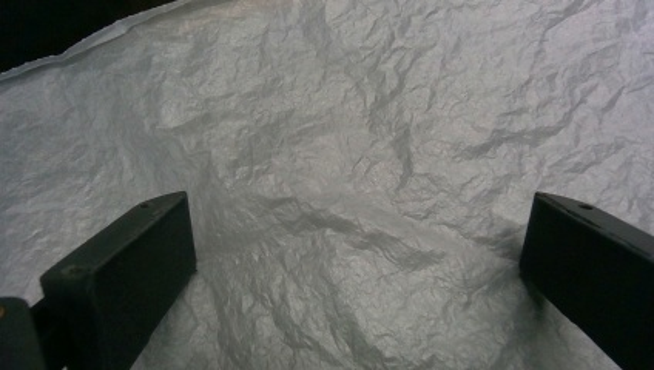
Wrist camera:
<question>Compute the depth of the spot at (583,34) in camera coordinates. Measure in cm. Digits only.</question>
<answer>16.8</answer>
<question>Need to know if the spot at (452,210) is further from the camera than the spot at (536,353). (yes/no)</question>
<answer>Yes</answer>
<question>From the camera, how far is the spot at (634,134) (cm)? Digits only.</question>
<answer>14.1</answer>
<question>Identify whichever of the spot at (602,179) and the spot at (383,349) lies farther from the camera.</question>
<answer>spot at (602,179)</answer>
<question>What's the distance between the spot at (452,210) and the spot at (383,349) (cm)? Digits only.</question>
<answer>5.8</answer>
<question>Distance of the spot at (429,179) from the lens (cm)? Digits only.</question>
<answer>13.7</answer>
